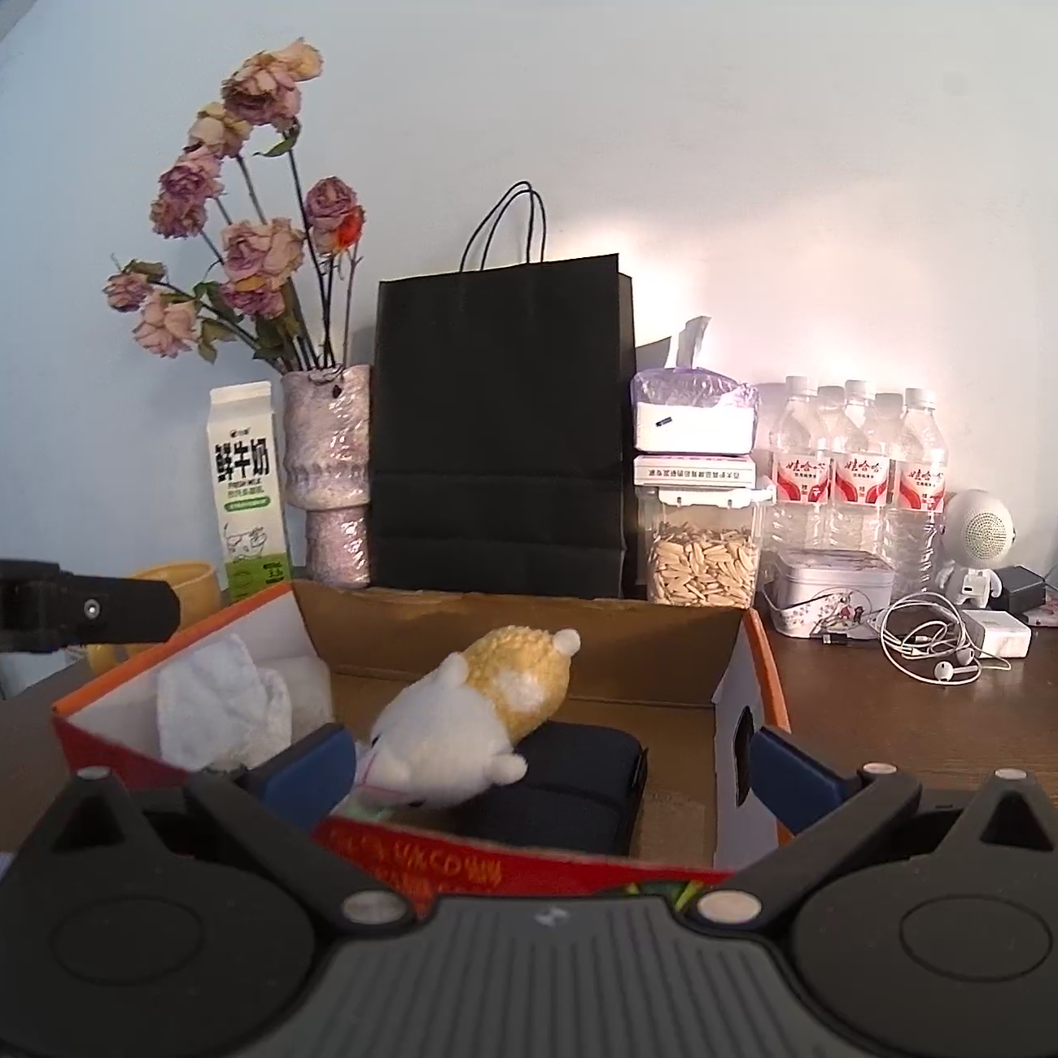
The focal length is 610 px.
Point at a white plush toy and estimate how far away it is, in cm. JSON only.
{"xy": [441, 744], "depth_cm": 20.9}
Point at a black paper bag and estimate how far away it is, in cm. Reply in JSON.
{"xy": [500, 380], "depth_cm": 53.0}
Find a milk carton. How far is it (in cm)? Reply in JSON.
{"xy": [242, 442], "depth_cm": 55.3}
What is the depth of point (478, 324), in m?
0.53
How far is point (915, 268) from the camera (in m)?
0.48
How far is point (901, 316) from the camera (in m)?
0.51
